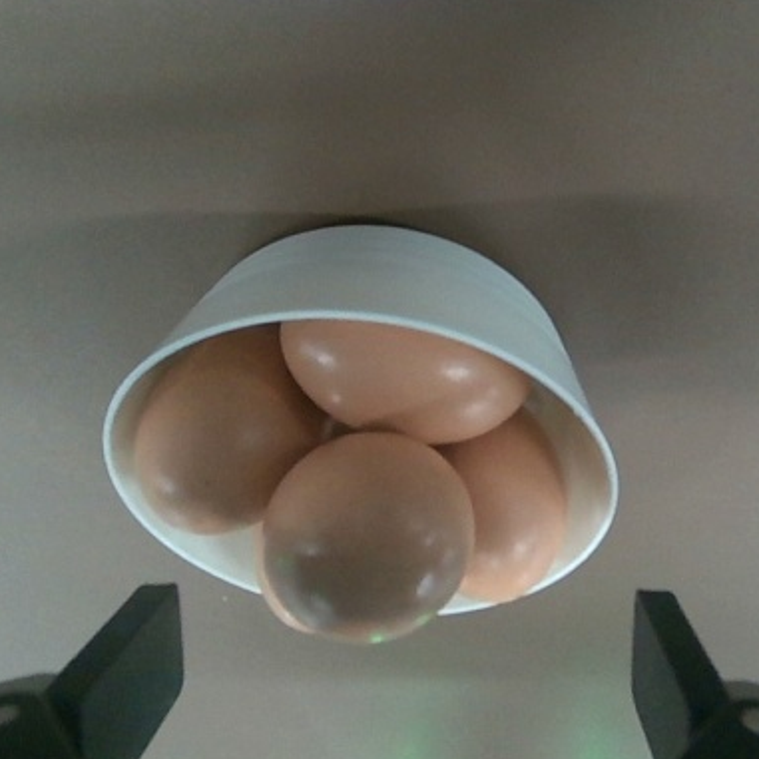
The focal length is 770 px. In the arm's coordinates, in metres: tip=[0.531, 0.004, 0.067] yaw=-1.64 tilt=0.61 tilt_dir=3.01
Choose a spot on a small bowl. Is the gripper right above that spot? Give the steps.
Small bowl: at (373, 273)
Spot straight below the gripper: (414, 606)
Offset right in the image ~ -0.009 m
Offset up in the image ~ 0.057 m
Image right, in the arm's axes = (cos(yaw), sin(yaw)) = (cos(-1.64), sin(-1.64)) = (-0.069, -0.998)
Image up, in the arm's axes = (-sin(yaw), cos(yaw)) = (0.998, -0.069)
Move = offset right * image right + offset up * image up = -0.009 * (-0.069, -0.998) + 0.057 * (0.998, -0.069) = (0.058, 0.005) m
Target = tip + move = (0.531, 0.004) + (0.058, 0.005) = (0.589, 0.009) m
Distance to move = sqrt(0.058**2 + 0.005**2) = 0.058 m
Lined up (within 0.02 m)? 0.058 >= 0.02, so no
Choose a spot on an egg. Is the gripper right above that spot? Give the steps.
Egg: at (431, 387)
Spot straight below the gripper: (414, 606)
Offset right in the image ~ 0.003 m
Offset up in the image ~ 0.038 m
Image right, in the arm's axes = (cos(yaw), sin(yaw)) = (cos(-1.64), sin(-1.64)) = (-0.069, -0.998)
Image up, in the arm's axes = (-sin(yaw), cos(yaw)) = (0.998, -0.069)
Move = offset right * image right + offset up * image up = 0.003 * (-0.069, -0.998) + 0.038 * (0.998, -0.069) = (0.038, -0.006) m
Target = tip + move = (0.531, 0.004) + (0.038, -0.006) = (0.569, -0.002) m
Distance to move = sqrt(0.038**2 + (-0.006)**2) = 0.038 m
Lined up (within 0.02 m)? 0.038 >= 0.02, so no
